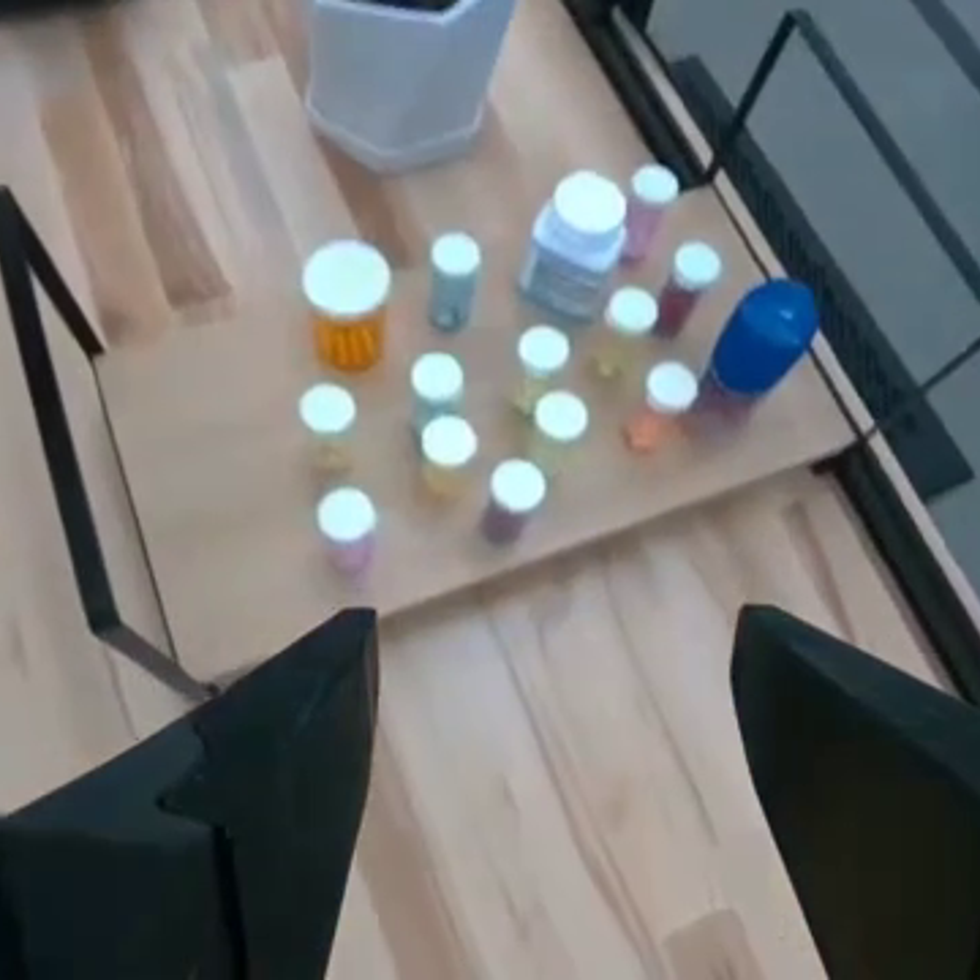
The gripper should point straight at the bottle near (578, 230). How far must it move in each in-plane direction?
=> Right 0.043 m and up 0.025 m
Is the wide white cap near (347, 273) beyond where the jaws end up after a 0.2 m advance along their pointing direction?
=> Yes
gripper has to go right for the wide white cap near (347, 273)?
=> No
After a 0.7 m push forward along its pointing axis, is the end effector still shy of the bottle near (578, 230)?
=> No
